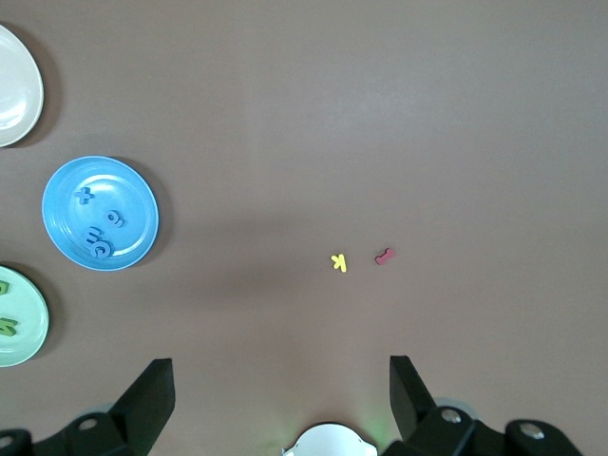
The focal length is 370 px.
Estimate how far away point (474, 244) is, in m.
0.65
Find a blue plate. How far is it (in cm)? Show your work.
Pixel: (100, 209)
Endpoints: (43, 213), (158, 213)
Size in pixels = 158 - 43 = 115 px
True size ~ 19.7 cm
Depth = focal length * true size / size in pixels = 370 * 19.7 / 115 = 63.4 cm
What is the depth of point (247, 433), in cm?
73.9
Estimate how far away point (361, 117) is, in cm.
61.1
